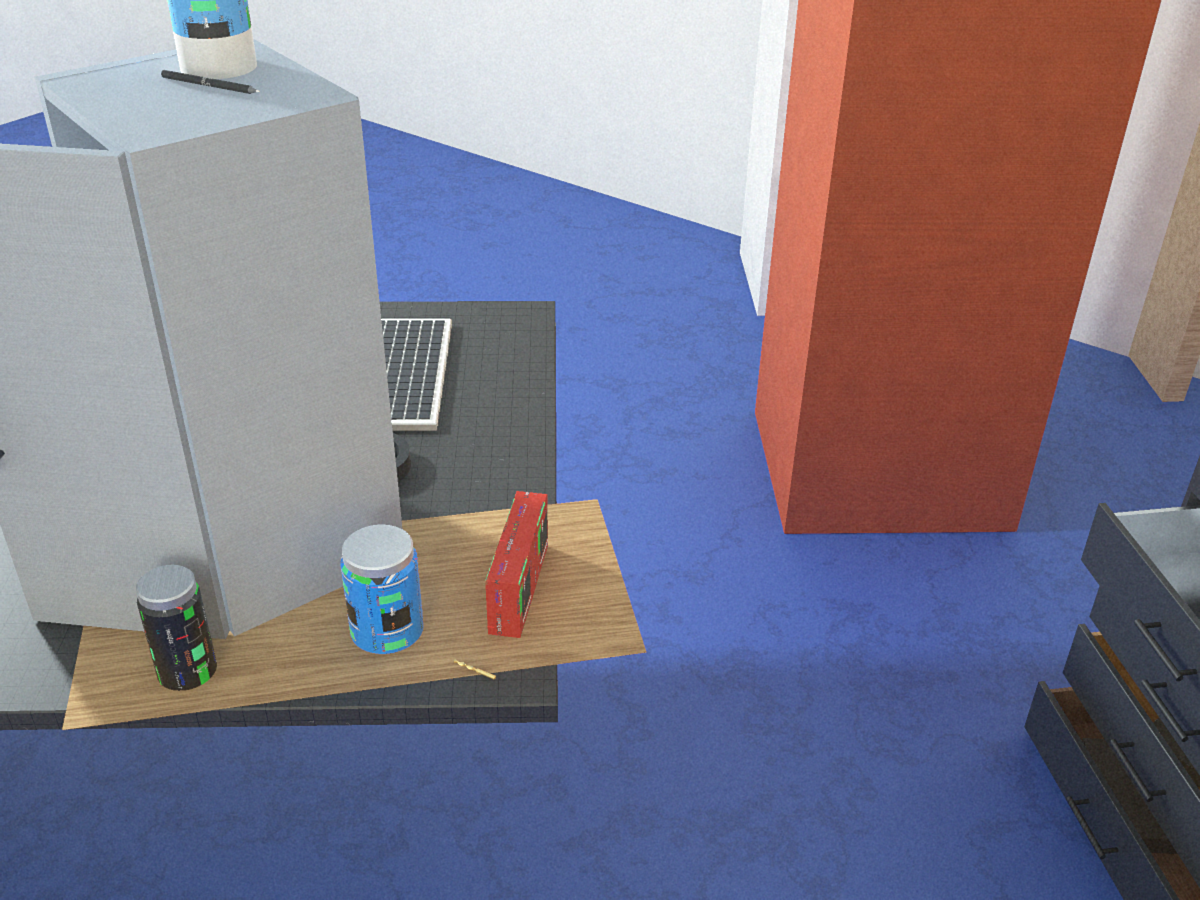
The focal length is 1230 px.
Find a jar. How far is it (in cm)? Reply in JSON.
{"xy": [382, 589], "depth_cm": 132.1}
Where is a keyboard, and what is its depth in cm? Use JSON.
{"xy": [415, 370], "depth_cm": 184.5}
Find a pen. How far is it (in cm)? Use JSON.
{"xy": [208, 82], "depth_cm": 120.4}
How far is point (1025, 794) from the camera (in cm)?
213.8
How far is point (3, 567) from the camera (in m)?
1.49
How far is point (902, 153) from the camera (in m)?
2.20
